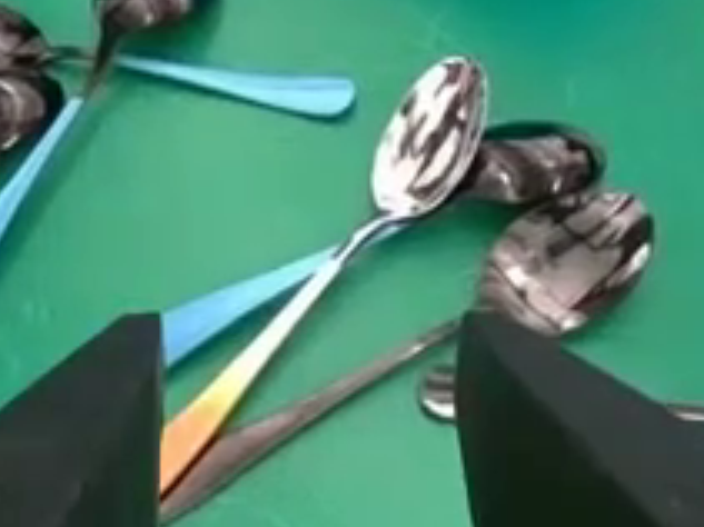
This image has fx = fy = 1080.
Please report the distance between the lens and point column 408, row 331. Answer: 0.34 meters.
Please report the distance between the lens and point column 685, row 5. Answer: 0.41 meters.
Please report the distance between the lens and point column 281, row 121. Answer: 0.39 meters.
